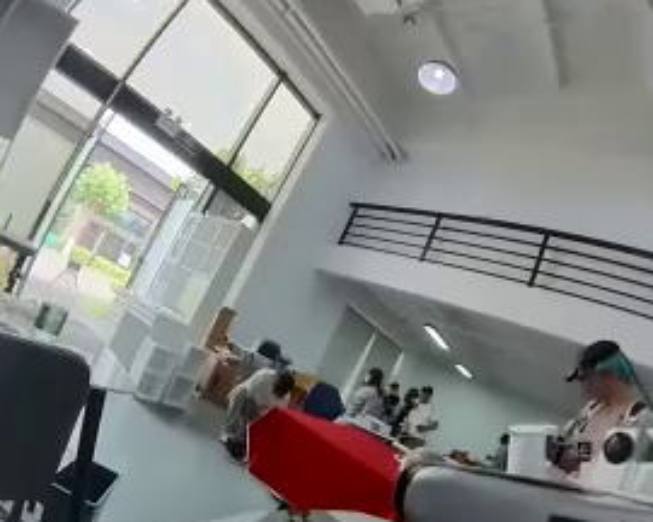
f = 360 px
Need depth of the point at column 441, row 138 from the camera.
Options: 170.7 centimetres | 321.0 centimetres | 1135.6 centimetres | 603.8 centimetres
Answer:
603.8 centimetres
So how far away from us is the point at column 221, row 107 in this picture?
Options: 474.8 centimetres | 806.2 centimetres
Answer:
474.8 centimetres
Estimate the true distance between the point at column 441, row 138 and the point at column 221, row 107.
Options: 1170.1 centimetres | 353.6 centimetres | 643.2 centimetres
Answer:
353.6 centimetres
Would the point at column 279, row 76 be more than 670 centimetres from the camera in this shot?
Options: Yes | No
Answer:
No
